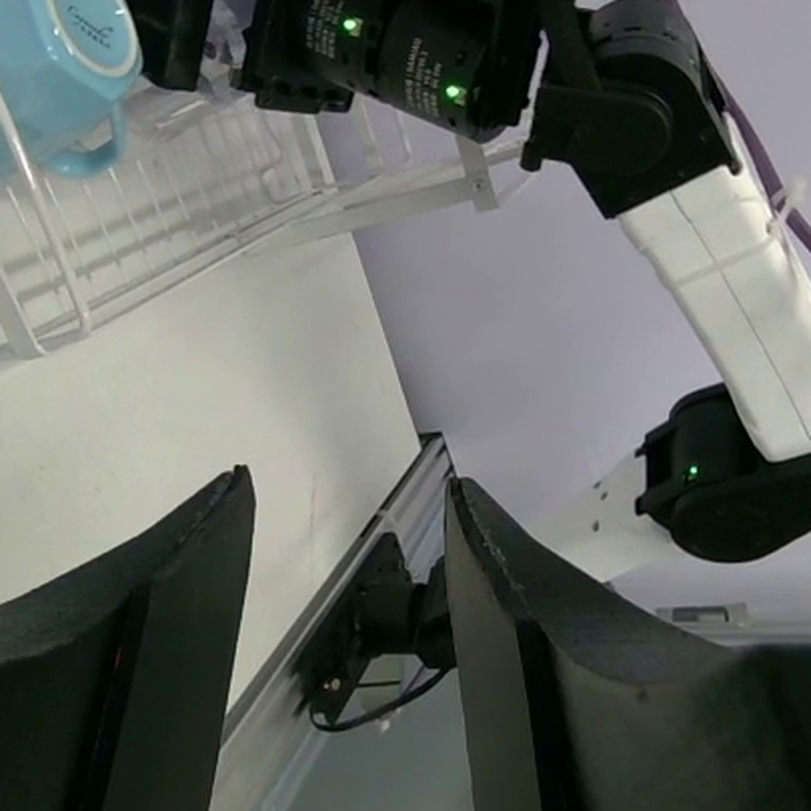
Operator: Depth reading at the dish rack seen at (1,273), in cm? Answer in a sentence.
Robot: The camera is 32.0 centimetres from the dish rack.
Operator: What distance along the pointing axis separates the jaws from the light blue mug, in cm? Tell me briefly.
Robot: Roughly 21.9 centimetres ahead of the tips.
Operator: Can you confirm the dish rack lies to the right of the end effector? Yes or no?
Robot: No
Operator: Tell me whether the light blue mug is left or right of the end effector. Tell me briefly.
Robot: The light blue mug? left.
